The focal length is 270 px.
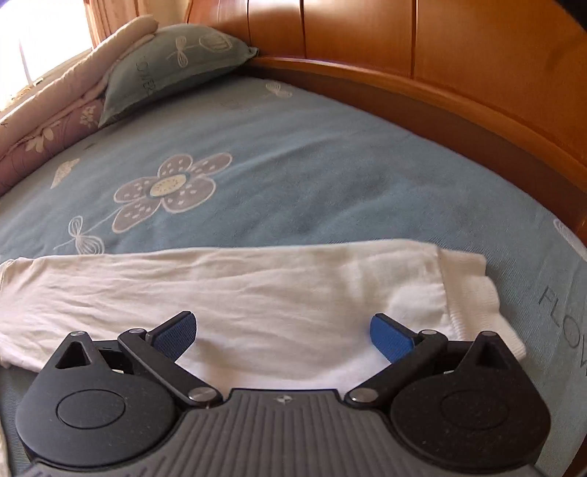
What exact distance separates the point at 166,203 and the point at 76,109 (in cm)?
69.4

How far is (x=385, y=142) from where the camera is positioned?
288 mm

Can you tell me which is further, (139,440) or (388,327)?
(388,327)

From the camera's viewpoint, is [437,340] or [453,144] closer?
[437,340]

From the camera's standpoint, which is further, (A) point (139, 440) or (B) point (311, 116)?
(B) point (311, 116)

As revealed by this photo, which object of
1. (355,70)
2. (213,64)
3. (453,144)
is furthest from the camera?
(213,64)

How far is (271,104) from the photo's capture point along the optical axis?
0.438 meters

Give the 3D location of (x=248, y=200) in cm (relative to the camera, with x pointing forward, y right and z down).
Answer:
(23.6, -3.1, -4.5)

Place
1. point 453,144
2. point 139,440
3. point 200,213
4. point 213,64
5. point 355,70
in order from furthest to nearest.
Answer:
point 213,64 → point 355,70 → point 453,144 → point 200,213 → point 139,440

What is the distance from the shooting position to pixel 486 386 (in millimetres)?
49

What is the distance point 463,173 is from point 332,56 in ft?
1.060

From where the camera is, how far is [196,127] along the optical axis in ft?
1.341

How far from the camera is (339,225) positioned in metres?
0.200

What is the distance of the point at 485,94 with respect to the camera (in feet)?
0.676

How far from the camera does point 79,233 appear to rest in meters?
0.257

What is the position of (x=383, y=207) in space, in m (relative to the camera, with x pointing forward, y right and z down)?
(0.208, 0.080, -0.035)

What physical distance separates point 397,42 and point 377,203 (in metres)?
0.265

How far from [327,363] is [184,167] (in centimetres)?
28.3

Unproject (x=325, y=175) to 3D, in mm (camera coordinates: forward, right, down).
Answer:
(248, 39, -71)

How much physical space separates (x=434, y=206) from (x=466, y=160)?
0.118 meters

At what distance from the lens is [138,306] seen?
16.4cm

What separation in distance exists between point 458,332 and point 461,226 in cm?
9.8

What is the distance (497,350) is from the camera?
64mm
